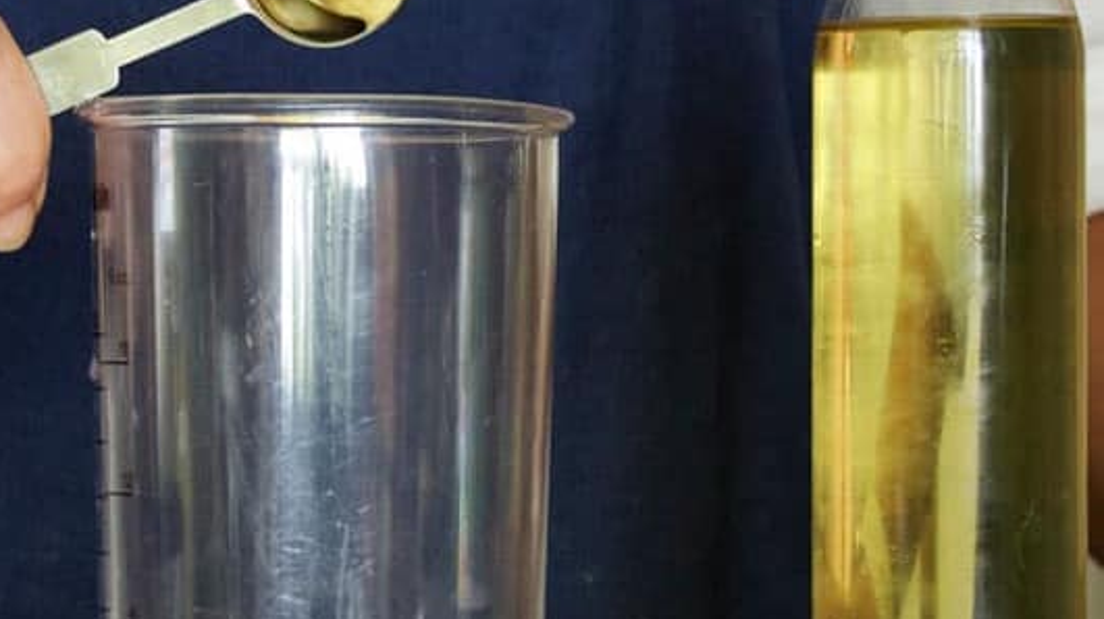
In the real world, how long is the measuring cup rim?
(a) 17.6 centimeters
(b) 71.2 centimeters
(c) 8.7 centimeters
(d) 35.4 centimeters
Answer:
(c)
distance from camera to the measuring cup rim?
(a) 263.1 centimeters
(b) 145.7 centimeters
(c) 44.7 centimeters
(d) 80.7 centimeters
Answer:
(d)
